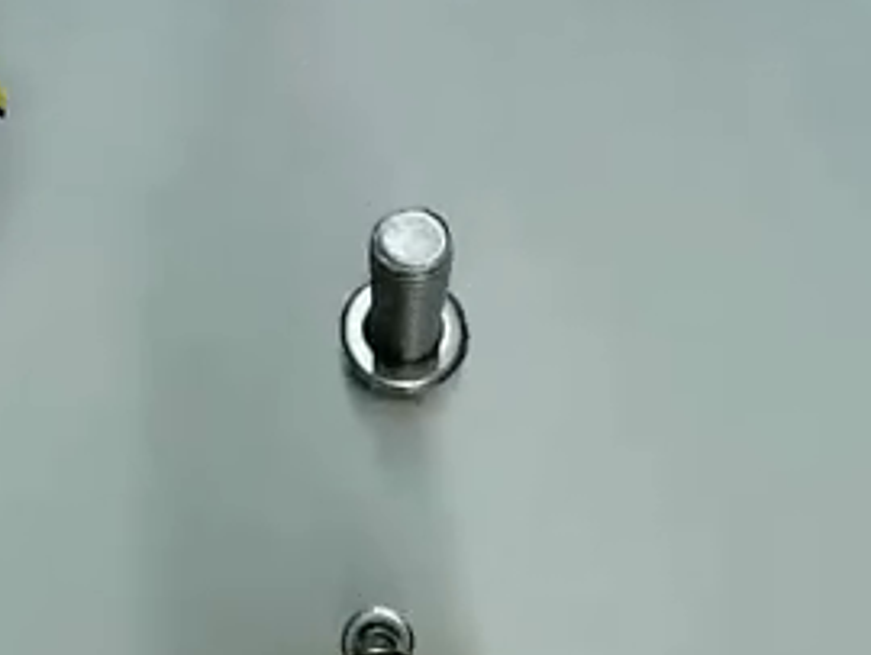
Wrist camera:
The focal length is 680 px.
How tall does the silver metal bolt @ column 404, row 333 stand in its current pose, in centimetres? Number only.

7.0

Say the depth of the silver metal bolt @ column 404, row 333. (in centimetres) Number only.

18.3

